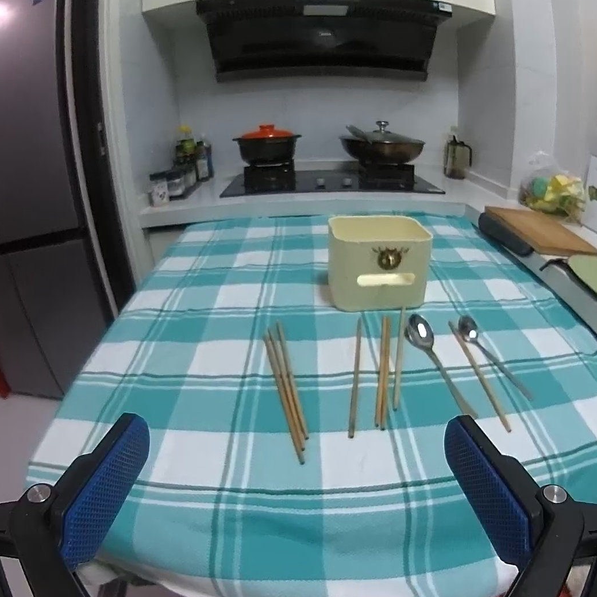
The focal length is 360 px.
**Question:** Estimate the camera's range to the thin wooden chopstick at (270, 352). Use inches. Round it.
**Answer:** I'd estimate 20 inches.

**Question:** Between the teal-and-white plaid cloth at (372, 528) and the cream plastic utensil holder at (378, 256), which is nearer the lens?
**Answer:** It's the teal-and-white plaid cloth.

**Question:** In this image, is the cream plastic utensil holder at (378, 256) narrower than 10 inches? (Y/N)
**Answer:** Y

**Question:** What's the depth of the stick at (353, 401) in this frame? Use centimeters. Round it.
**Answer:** Its depth is about 40 centimeters.

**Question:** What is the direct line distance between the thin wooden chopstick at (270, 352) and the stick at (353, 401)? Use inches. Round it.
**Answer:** Somewhere around 6 inches.

